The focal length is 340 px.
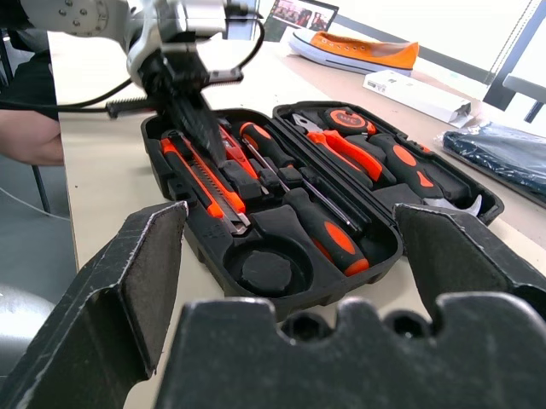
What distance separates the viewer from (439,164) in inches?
14.30

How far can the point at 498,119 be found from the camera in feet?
1.97

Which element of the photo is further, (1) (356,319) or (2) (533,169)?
(2) (533,169)

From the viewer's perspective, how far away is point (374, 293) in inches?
9.68

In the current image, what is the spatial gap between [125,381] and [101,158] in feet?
0.99

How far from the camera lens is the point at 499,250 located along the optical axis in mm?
64

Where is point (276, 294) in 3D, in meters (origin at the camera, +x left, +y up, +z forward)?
(-0.005, -0.058, 0.209)

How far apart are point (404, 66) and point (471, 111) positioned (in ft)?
0.60

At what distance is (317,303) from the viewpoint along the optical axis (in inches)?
8.42

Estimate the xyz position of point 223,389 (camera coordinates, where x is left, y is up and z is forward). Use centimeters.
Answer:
(0.6, -2.3, 4.0)

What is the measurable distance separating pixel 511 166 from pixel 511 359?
1.495ft

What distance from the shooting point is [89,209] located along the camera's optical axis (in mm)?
268

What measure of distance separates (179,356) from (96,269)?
0.03m

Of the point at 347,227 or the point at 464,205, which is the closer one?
the point at 347,227

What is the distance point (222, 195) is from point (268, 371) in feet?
0.75

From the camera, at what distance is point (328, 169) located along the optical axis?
0.31 metres

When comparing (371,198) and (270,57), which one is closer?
(371,198)

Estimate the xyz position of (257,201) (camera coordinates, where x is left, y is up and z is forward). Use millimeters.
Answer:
(10, 0, 282)

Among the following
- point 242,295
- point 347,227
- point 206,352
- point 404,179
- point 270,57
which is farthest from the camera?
point 270,57

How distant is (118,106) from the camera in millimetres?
294

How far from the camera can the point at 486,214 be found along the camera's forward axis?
312 millimetres

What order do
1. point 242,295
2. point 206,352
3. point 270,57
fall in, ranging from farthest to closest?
point 270,57 → point 242,295 → point 206,352

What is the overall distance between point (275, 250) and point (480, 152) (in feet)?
1.12
